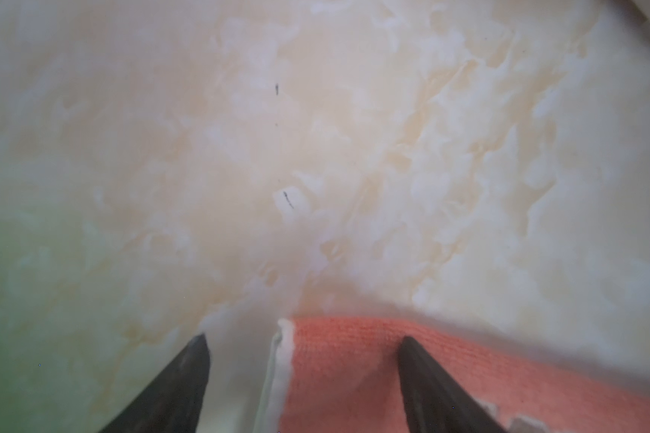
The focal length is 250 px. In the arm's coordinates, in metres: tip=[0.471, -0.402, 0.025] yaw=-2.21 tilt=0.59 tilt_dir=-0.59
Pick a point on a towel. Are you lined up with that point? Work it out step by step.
Towel: at (331, 389)
Going straight down, the gripper lands at: (300, 348)
Offset right in the image: about 0.013 m
Offset up in the image: about -0.014 m
Image right, in the arm's axes = (cos(yaw), sin(yaw)) = (cos(-2.21), sin(-2.21)) = (-0.597, -0.803)
Image up, in the arm's axes = (-sin(yaw), cos(yaw)) = (0.803, -0.597)
Move = offset right * image right + offset up * image up = 0.013 * (-0.597, -0.803) + (-0.014) * (0.803, -0.597) = (-0.019, -0.002) m
New position = tip + move = (0.471, -0.402) + (-0.019, -0.002) = (0.452, -0.404) m
Length of the move = sqrt((-0.019)^2 + (-0.002)^2) = 0.019 m
Lined up (within 0.02 m)? 0.019 < 0.02, so yes
